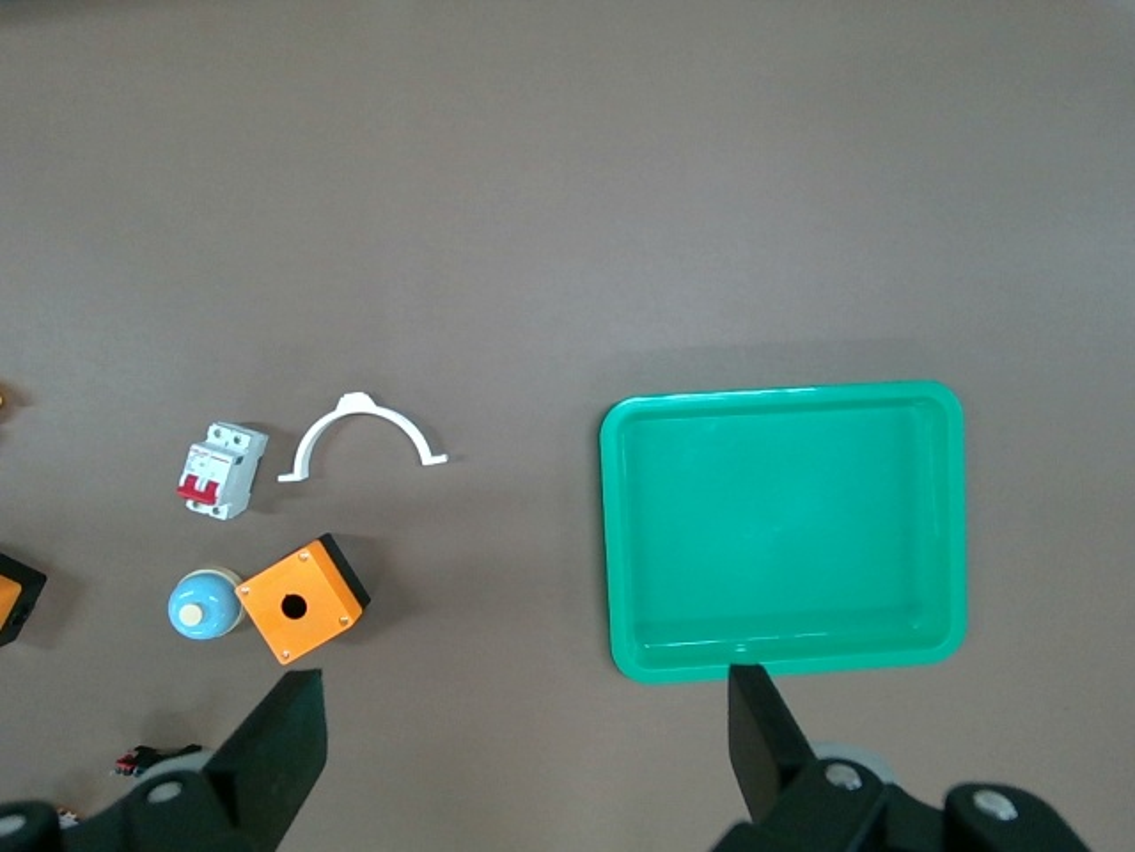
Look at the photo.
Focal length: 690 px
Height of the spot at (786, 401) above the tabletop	1.7 centimetres
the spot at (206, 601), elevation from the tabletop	4.0 centimetres
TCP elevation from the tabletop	47.7 centimetres
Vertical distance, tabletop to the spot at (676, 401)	2.4 centimetres
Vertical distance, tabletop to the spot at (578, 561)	0.0 centimetres
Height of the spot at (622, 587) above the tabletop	3.0 centimetres
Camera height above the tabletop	63.7 centimetres
